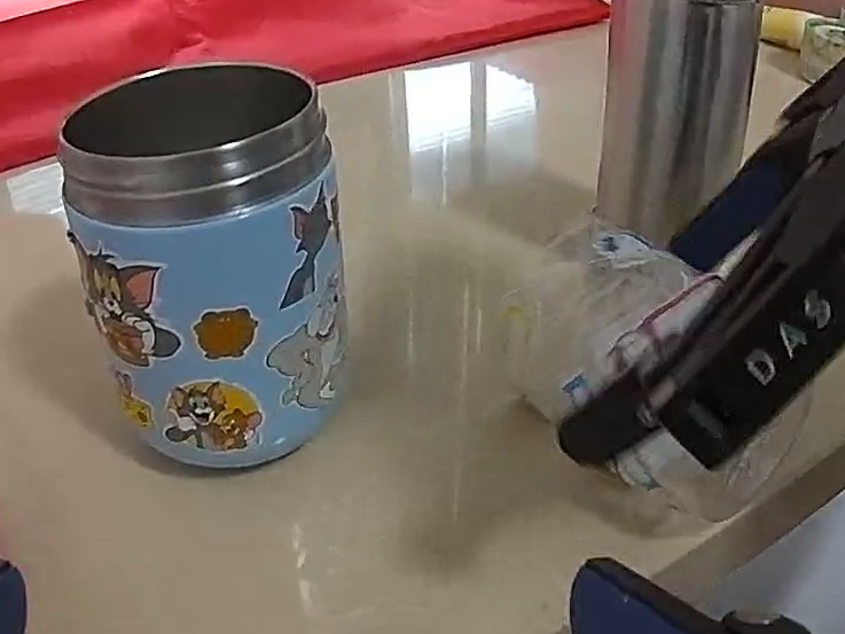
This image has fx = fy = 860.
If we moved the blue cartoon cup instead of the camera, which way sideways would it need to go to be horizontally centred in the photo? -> right
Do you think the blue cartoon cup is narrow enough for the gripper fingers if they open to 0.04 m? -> no
